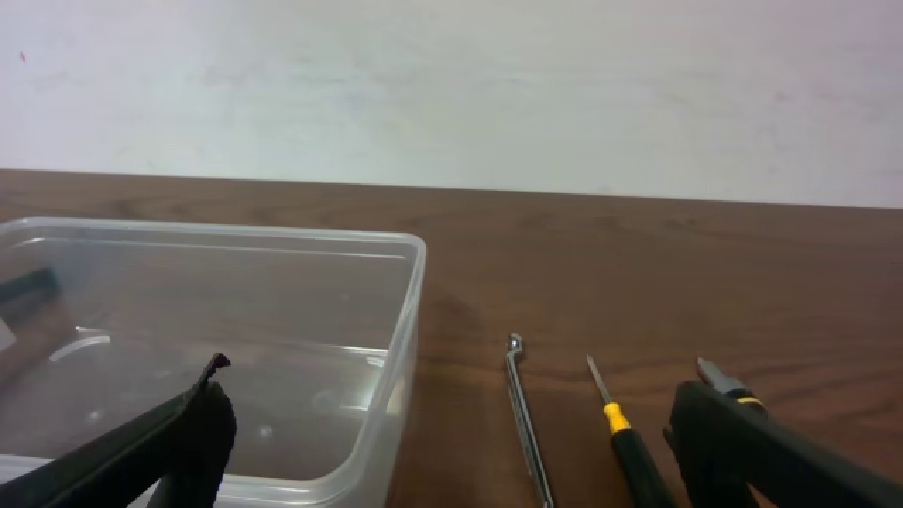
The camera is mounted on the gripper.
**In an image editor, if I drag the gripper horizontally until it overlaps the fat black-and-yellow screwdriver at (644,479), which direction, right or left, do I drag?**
Right.

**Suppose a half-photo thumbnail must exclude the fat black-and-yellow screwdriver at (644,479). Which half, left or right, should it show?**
Left.

